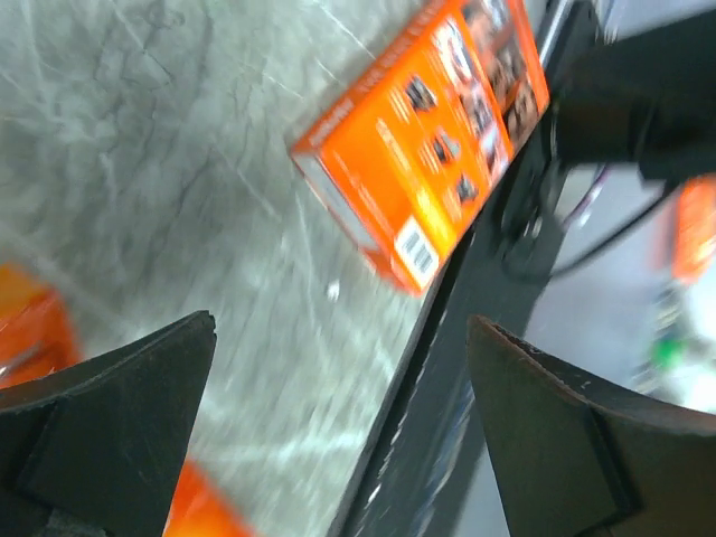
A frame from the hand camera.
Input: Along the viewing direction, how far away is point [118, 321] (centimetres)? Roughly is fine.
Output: approximately 16 cm
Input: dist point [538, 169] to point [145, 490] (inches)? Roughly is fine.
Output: approximately 13 in
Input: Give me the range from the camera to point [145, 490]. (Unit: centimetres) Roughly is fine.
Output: approximately 10 cm
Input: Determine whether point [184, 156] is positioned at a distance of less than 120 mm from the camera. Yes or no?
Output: no
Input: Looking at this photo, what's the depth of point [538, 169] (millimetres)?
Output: approximately 329 mm
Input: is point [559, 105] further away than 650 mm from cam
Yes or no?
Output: no
